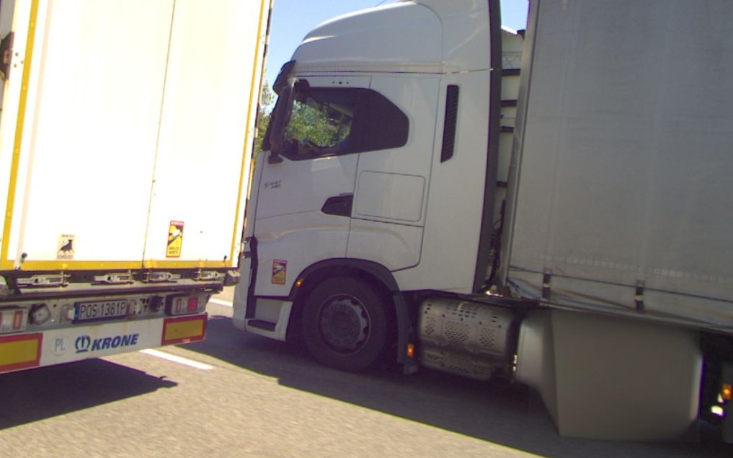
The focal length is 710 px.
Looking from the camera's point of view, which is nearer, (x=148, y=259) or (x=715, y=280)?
(x=148, y=259)

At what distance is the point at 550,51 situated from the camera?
21.9 feet

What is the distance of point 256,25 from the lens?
12.4ft

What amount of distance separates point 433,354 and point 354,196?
164cm

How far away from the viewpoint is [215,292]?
370 cm

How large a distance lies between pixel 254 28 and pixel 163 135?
3.25 ft

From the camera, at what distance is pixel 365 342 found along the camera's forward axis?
7.56m

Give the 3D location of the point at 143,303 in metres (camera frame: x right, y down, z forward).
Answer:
(-1.00, 0.32, 3.09)

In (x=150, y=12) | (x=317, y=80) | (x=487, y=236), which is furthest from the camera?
(x=487, y=236)

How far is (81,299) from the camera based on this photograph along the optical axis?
3.01 meters

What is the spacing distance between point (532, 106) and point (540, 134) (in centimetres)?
27

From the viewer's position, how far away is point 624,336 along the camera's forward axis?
21.4 ft

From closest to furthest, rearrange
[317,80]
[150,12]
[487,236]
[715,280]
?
[150,12] < [317,80] < [715,280] < [487,236]

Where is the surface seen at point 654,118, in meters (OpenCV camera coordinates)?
(2.27, -0.87, 6.24)

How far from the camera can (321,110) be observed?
4.78 m

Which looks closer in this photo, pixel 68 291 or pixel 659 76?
pixel 68 291

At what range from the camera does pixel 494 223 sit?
22.1 feet

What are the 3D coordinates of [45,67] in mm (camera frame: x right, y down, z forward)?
(-1539, -747, 3186)

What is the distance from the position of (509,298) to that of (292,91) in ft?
10.6

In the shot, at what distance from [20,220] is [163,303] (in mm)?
798

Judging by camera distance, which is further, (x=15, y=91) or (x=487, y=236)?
(x=487, y=236)

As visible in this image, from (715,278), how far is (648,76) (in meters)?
1.61

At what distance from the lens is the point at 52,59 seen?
3174 millimetres
